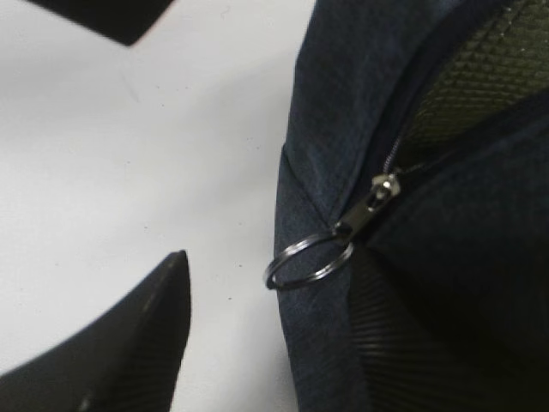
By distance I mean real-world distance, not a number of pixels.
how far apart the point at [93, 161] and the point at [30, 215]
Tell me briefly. approx 4.8 cm
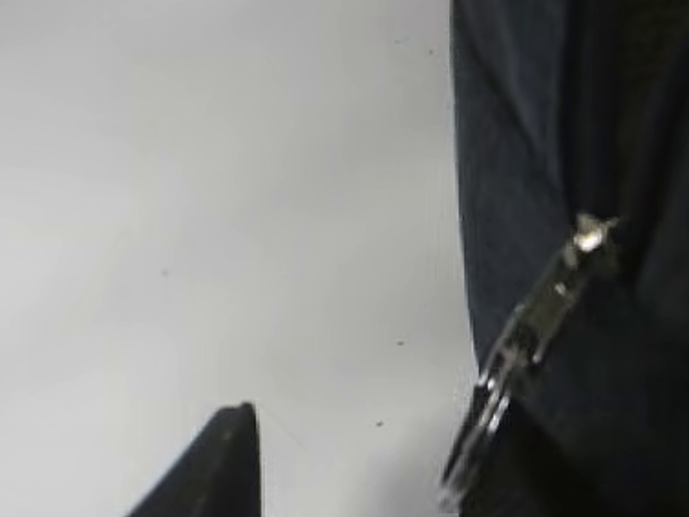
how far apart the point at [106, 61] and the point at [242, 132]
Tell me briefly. approx 5.0 cm
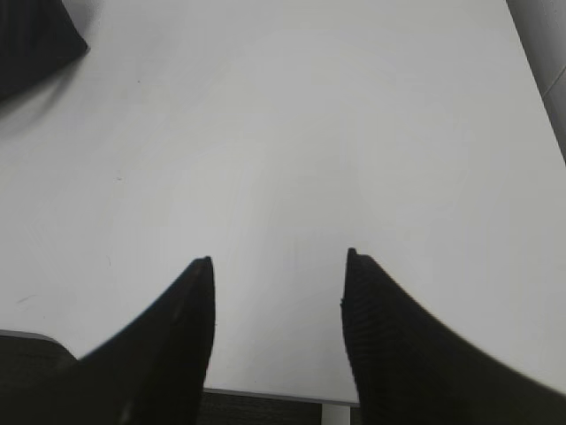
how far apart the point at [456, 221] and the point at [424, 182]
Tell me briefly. approx 5.0 cm
